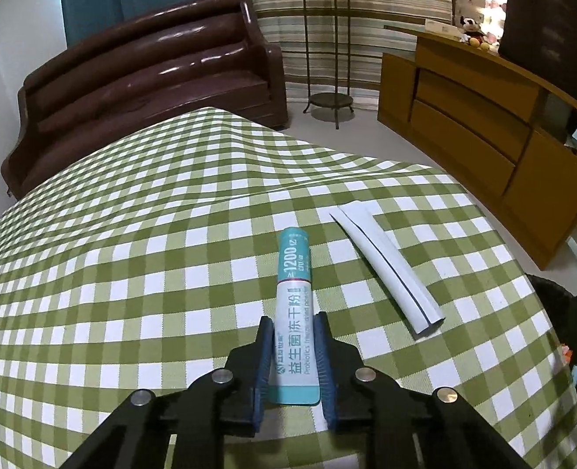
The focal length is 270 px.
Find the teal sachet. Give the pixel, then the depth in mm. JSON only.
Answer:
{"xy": [294, 287], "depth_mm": 129}

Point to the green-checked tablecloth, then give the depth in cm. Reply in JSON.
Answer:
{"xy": [114, 270], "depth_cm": 15.8}

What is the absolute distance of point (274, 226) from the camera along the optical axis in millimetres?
173

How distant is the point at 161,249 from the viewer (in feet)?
0.546

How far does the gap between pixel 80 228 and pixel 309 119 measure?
1698 mm

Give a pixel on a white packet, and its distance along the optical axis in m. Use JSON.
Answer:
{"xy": [384, 266], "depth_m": 0.142}

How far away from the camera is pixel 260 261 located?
158 millimetres

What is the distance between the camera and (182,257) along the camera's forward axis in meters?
0.161

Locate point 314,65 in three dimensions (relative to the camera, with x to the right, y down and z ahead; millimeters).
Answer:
(171, -1173, 1591)

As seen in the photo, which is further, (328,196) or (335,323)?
(328,196)

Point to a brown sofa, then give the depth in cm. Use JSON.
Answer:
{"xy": [149, 80], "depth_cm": 139.6}

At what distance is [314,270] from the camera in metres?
0.152

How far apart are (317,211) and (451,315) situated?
0.107 meters

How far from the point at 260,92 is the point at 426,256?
1.496 meters

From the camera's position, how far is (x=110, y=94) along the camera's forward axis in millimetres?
1329

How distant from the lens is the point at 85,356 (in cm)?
11.9

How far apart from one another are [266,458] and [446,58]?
1.400 meters

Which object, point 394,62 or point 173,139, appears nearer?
point 173,139

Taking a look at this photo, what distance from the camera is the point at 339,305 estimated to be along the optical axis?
0.136 meters

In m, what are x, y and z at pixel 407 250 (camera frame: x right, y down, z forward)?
(0.073, 0.009, 0.155)

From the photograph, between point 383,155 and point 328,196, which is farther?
point 383,155
